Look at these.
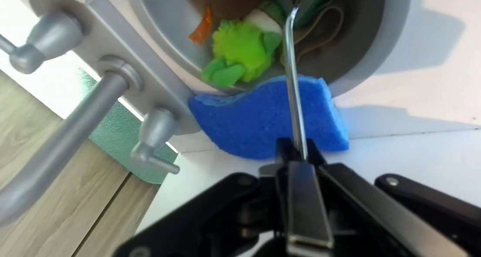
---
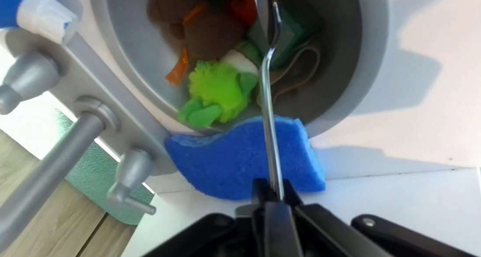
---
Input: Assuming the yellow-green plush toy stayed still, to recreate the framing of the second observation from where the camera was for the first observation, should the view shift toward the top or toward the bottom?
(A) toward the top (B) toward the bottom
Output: (A) toward the top
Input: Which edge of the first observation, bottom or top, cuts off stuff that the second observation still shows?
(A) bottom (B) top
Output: (B) top
